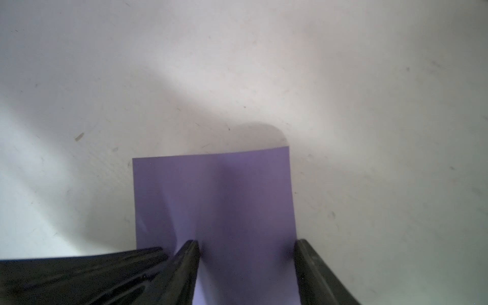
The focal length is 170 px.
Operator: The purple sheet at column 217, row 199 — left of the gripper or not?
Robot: yes
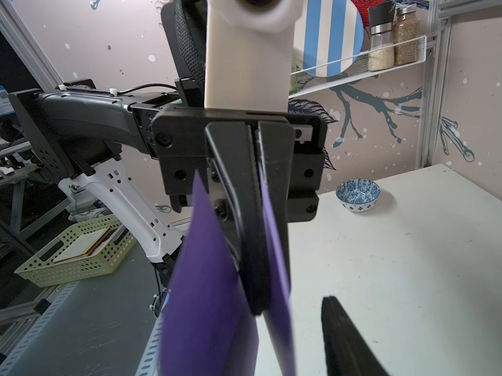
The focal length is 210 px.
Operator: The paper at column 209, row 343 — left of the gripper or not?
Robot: yes
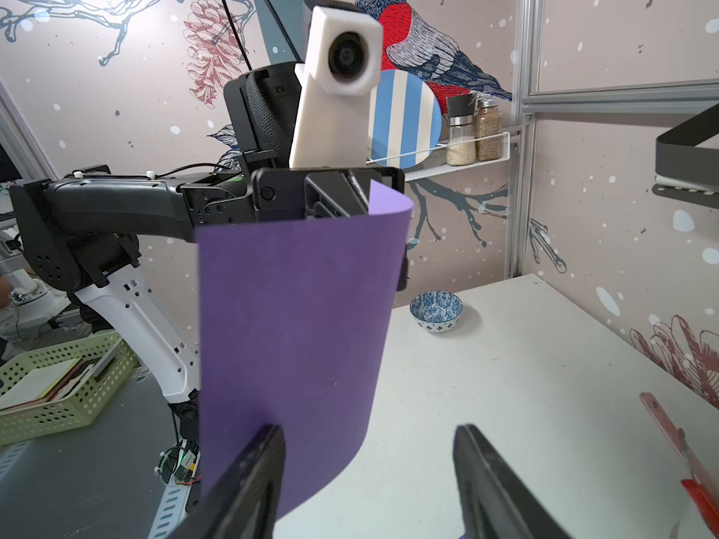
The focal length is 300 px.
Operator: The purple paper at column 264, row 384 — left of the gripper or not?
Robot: yes
